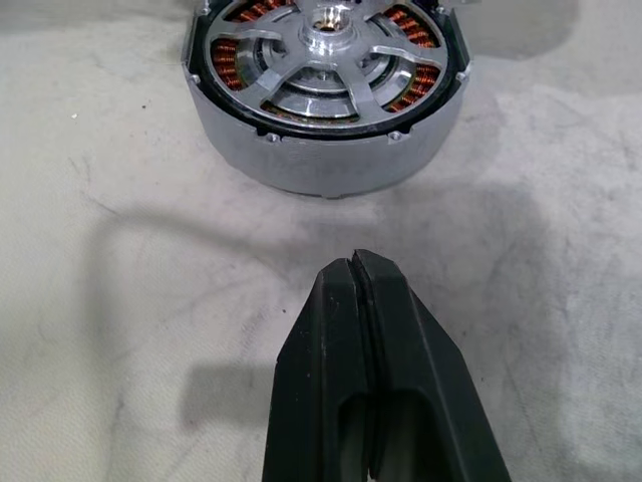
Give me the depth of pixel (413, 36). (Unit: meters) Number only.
0.145

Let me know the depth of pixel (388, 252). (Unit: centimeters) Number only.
13.4

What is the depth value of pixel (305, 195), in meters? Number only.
0.145

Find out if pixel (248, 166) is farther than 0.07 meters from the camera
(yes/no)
Yes

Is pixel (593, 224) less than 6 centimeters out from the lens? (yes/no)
No

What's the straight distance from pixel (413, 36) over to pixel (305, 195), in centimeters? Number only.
7.1

